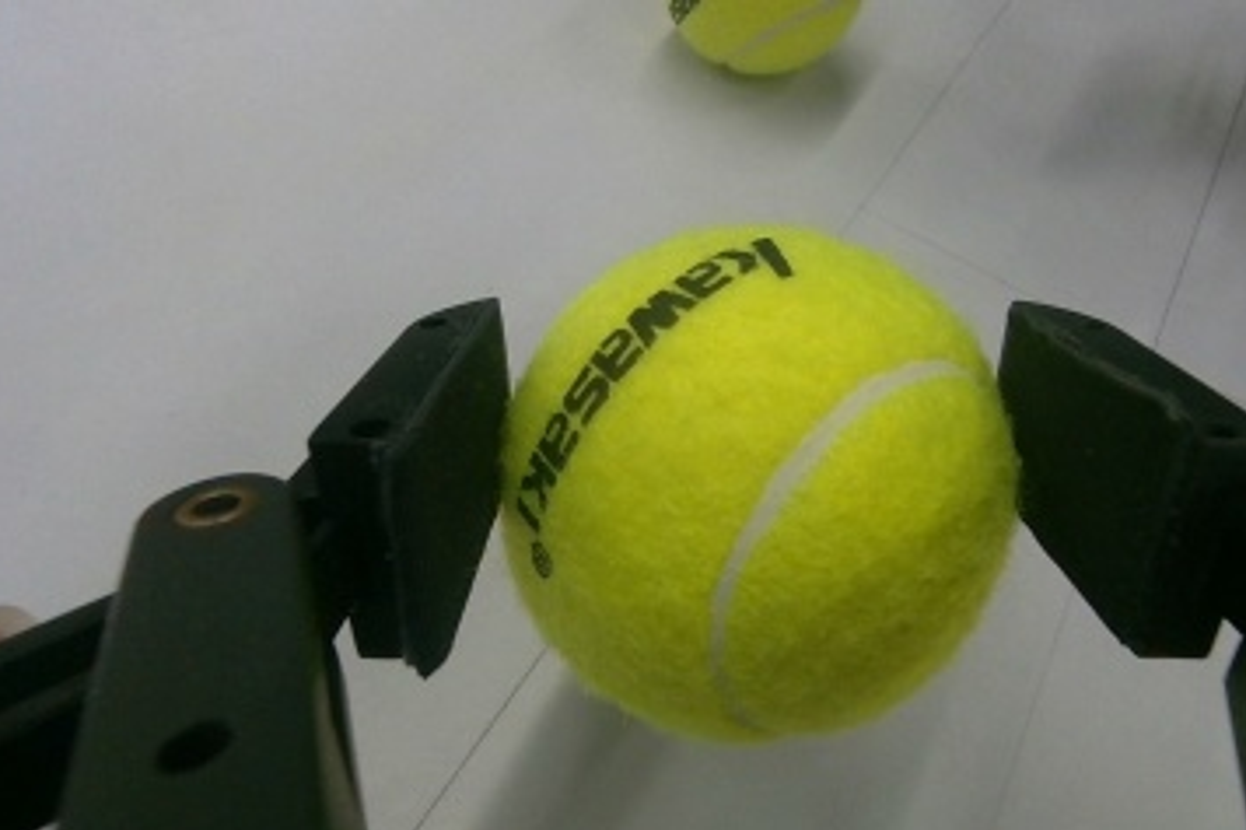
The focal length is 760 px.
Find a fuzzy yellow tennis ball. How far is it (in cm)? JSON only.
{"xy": [764, 478], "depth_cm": 6.6}
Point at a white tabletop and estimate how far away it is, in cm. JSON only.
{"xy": [225, 194], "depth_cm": 20.3}
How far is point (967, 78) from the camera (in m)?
0.27
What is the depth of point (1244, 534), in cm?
7.4
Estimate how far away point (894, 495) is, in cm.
6.8
